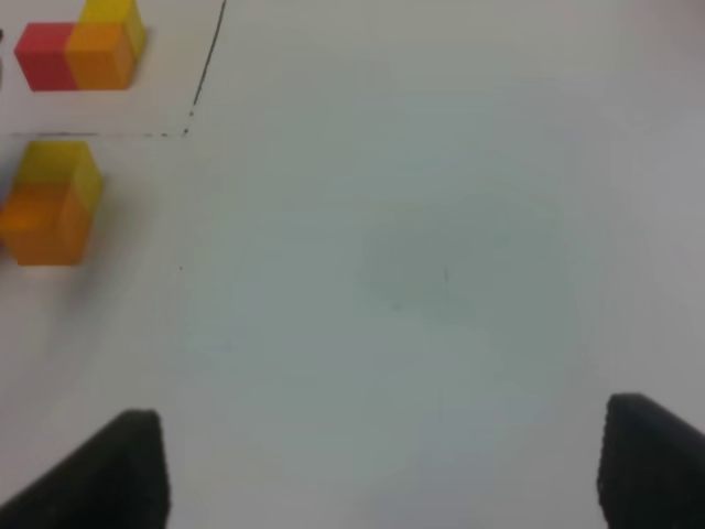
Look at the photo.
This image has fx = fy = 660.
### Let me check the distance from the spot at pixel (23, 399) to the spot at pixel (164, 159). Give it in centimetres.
21.2 cm.

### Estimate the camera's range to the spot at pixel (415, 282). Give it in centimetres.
43.9 cm.

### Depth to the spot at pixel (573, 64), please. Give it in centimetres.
58.4 cm.

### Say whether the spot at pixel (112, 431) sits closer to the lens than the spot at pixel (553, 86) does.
Yes.

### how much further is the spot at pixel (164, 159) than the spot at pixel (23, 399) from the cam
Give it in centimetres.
12.8 cm.

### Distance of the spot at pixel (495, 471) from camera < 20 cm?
No.

